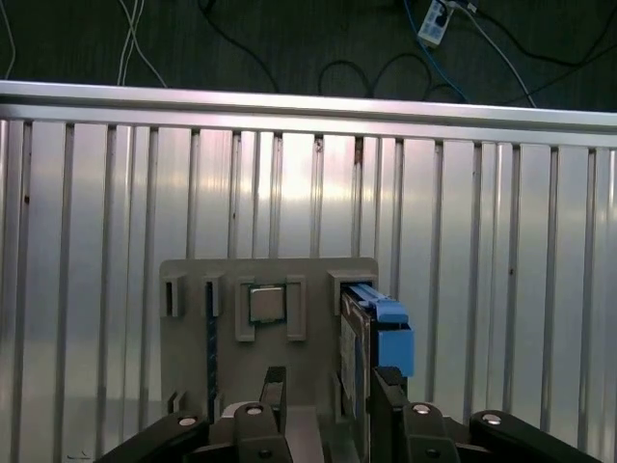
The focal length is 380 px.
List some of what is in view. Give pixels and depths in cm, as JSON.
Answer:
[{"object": "holder", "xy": [317, 275], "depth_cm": 36.4}, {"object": "small square processor chip", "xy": [266, 303], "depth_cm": 35.3}, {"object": "disk", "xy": [358, 352], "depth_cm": 24.7}]

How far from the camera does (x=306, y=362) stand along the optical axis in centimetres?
36.3

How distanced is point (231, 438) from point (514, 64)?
1475 millimetres

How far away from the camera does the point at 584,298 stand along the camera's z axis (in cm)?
38.6

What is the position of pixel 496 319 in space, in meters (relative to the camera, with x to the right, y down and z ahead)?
(0.190, 0.084, 0.380)

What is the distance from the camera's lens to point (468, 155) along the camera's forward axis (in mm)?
381

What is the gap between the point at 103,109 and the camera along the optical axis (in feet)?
1.198

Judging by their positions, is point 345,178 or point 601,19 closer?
point 345,178

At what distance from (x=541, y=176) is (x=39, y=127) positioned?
49.7cm

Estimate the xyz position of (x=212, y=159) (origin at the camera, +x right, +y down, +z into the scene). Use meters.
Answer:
(-0.091, -0.074, 0.370)

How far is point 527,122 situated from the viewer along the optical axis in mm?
381

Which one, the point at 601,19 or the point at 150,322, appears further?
the point at 601,19

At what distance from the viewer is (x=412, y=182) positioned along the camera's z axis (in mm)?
378

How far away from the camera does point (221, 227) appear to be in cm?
37.0

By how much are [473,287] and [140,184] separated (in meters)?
0.345

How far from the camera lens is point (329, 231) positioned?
0.374 meters

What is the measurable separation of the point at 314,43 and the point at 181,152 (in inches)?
39.51

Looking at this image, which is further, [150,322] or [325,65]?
[325,65]
